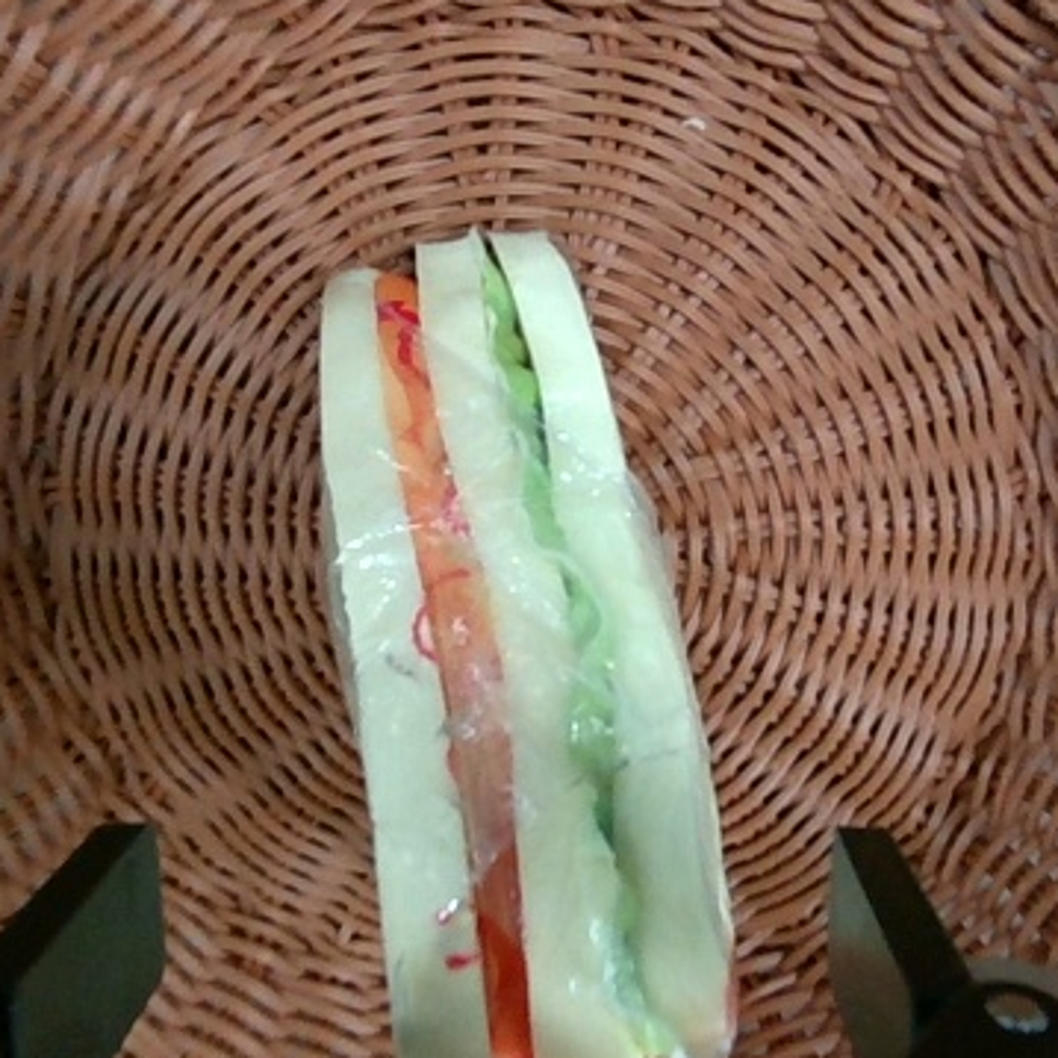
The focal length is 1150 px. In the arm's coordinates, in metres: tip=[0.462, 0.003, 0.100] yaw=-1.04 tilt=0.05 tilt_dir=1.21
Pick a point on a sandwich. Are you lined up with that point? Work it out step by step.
Sandwich: at (511, 649)
Where the gripper would land: (503, 846)
Gap right in the picture ≈ 0.000 m
Gap up in the picture ≈ 0.026 m
Picture right, in the arm's axes = (cos(yaw), sin(yaw)) = (cos(-1.04), sin(-1.04)) = (0.506, -0.862)
Picture up, in the arm's axes = (-sin(yaw), cos(yaw)) = (0.862, 0.506)
Move = gap right * picture right + gap up * picture up = 0.000 * (0.506, -0.862) + 0.026 * (0.862, 0.506) = (0.022, 0.013) m
Target = tip + move = (0.462, 0.003) + (0.022, 0.013) = (0.484, 0.016) m
Length of the move = sqrt(0.022^2 + 0.013^2) = 0.026 m
Lined up (within 0.02 m)? 0.026 >= 0.02, so no
